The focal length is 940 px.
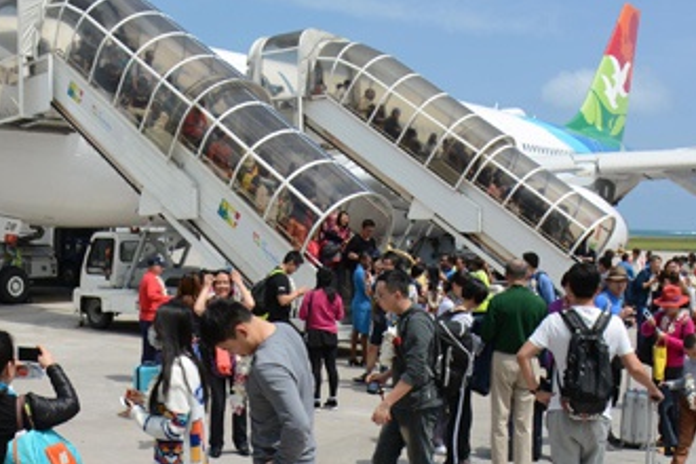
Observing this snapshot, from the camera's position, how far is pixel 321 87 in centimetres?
1942

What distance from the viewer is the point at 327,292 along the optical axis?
972 centimetres

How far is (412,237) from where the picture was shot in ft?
71.1

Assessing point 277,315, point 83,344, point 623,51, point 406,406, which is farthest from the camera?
point 623,51

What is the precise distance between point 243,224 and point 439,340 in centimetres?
792

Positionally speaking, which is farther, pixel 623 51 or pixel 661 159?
pixel 623 51

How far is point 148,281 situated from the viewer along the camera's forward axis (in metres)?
10.0

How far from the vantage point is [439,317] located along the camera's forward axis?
24.4 ft

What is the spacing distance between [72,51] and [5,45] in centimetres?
182

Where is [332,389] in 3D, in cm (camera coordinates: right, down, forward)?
(-18, 167, 1005)

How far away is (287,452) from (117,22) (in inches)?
501

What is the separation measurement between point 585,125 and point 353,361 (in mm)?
29140

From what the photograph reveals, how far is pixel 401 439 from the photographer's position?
5561 millimetres

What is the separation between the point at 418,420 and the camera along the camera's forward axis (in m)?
5.40

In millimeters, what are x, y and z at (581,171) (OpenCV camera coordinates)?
(7061, -1834, 29734)

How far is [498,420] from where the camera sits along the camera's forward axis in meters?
7.22

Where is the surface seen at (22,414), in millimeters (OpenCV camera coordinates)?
(-1270, 712, 3569)

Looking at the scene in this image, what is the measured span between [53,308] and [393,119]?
7880 millimetres

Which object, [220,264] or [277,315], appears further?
[220,264]

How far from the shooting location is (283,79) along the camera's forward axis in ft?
64.9

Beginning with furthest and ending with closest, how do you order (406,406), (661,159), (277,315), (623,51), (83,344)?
1. (623,51)
2. (661,159)
3. (83,344)
4. (277,315)
5. (406,406)

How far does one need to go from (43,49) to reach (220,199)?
462cm

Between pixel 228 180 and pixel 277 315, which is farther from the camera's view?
pixel 228 180
